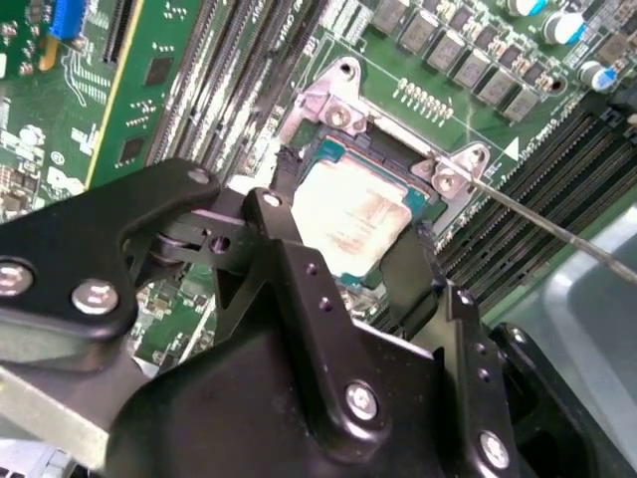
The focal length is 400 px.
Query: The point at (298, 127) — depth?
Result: About 14.2 centimeters
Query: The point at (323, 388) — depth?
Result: About 6.1 centimeters
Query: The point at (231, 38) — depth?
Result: About 12.7 centimeters
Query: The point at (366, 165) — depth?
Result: About 14.4 centimeters
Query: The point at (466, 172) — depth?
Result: About 14.2 centimeters
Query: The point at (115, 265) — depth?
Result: About 6.7 centimeters
